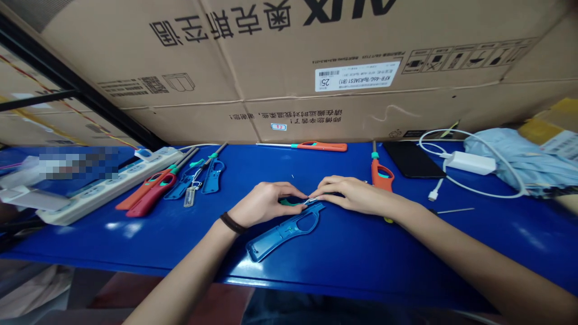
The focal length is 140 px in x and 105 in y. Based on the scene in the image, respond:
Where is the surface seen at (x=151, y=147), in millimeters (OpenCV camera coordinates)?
(-503, -72, 514)

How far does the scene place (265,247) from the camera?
0.224 metres

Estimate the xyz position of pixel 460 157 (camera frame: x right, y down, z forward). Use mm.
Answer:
(374, -15, 327)

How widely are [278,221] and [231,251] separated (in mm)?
85

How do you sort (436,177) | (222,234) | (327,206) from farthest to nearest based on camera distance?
(436,177) → (327,206) → (222,234)

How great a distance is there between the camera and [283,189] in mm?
241

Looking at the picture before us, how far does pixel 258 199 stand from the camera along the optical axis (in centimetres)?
22.0

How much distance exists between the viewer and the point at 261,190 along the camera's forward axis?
230mm

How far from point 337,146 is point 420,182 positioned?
20.6 cm

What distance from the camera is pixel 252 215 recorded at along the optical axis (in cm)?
20.9

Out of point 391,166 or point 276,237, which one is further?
point 391,166

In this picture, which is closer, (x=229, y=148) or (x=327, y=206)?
(x=327, y=206)

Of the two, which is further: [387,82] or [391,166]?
[391,166]

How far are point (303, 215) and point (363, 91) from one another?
0.350 meters

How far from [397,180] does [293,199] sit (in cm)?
22.7

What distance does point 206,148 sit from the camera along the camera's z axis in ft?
1.611

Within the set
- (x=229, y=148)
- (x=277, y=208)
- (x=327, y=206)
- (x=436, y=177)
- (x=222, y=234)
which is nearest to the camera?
(x=222, y=234)

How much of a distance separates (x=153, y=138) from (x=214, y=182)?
1.269 ft

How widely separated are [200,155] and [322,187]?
0.412 meters

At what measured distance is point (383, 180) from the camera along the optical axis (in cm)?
29.5

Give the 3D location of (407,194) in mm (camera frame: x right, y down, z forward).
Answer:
(220, 82, 281)

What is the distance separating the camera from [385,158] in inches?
14.80

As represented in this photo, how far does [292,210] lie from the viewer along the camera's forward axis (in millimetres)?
242
